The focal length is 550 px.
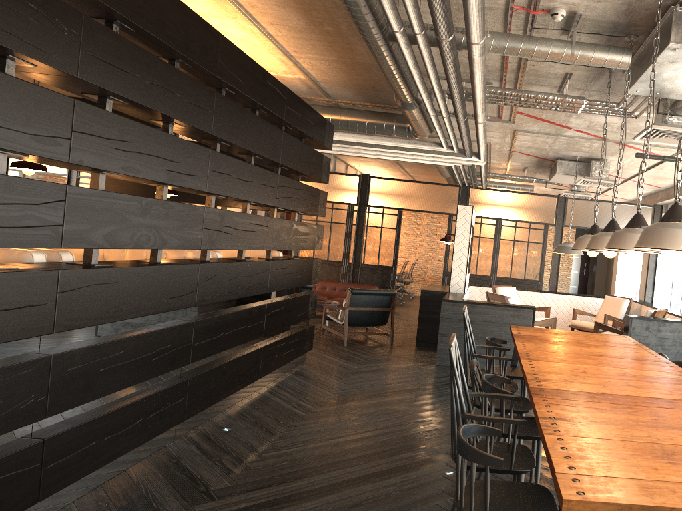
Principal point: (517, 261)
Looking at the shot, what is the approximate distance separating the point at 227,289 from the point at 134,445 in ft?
4.22

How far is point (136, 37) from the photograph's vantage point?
3.05 metres

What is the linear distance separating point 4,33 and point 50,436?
5.71 ft

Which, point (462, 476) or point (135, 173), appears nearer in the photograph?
point (462, 476)

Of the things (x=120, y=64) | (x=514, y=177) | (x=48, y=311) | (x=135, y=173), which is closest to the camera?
(x=48, y=311)

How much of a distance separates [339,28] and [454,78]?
3.64 ft

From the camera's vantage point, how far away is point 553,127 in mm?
6950

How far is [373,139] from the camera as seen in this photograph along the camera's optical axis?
7.03m

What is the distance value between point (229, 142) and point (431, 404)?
2.79m

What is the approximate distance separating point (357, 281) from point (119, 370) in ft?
26.4

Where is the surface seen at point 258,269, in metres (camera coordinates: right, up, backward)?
(-2.18, -0.07, -4.67)

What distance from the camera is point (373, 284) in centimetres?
1202

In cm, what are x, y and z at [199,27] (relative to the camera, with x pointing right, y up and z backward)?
(-196, 144, -342)

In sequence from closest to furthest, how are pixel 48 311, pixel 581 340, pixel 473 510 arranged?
pixel 473 510 → pixel 48 311 → pixel 581 340

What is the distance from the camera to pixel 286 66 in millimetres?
5501

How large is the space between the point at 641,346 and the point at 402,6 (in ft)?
10.6

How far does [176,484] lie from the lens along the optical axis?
122 inches

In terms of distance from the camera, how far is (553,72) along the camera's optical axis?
16.1ft

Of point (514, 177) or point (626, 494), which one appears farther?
point (514, 177)

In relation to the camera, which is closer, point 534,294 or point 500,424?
point 500,424

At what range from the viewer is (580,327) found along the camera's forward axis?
367 inches

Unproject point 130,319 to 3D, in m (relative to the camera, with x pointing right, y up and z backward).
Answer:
(-2.18, -0.33, -3.12)

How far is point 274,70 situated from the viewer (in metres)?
5.66
